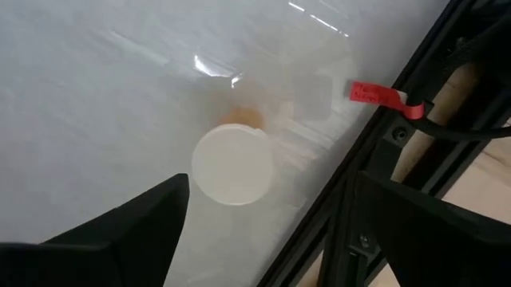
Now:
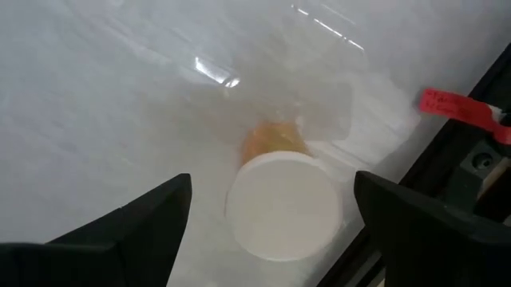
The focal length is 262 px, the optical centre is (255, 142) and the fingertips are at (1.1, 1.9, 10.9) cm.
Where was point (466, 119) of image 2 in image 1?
[386, 103]
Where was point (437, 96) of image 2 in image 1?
[363, 87]
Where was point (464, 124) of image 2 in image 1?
[386, 108]
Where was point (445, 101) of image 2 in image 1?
[369, 91]
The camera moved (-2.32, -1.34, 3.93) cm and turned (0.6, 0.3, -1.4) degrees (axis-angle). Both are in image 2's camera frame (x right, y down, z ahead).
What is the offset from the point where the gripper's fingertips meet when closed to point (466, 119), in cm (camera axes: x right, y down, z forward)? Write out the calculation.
Match in image 1: (386, 103)
Lens distortion: small
Without the rotation = (386, 103) rotated by (-0.6, -0.3, 1.4) degrees = (385, 109)
Parallax in x = 385 − 466 = -81 px
Pixels from centre = 385 − 255 = 130 px
Depth = (focal length × move right − pixels from centre × move ahead) / parallax = (262 × (-2.32) − 130 × 3.93) / (-81) = (-607.84 − 510.9) / (-81) = -1118.74 / (-81) = 13.8 cm
Right of the camera ≈ 11.3 cm
Down from the camera ≈ -1.2 cm
From the fingertips = (right, down, depth) − fingertips = (11.3, -1.2, 13.8) − (1.1, 1.9, 10.9) = (10.2, -3.1, 2.9) cm
Between the fingers? no
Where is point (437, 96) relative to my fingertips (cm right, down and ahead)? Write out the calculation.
Match in image 1: (363, 87)
Lens distortion: small
Without the rotation = (363, 87) rotated by (-0.6, -0.3, 1.4) degrees = (362, 93)
Parallax in x = 362 − 437 = -75 px
Pixels from centre = 362 − 255 = 107 px
Depth = (focal length × move right − pixels from centre × move ahead) / parallax = (262 × (-2.32) − 107 × 3.93) / (-75) = (-607.84 − 420.51) / (-75) = -1028.35 / (-75) = 13.7 cm
Right of the camera ≈ 9.7 cm
Down from the camera ≈ -2.5 cm
From the fingertips = (right, down, depth) − fingertips = (9.7, -2.5, 13.7) − (1.1, 1.9, 10.9) = (8.6, -4.4, 2.8) cm
Between the fingers? no
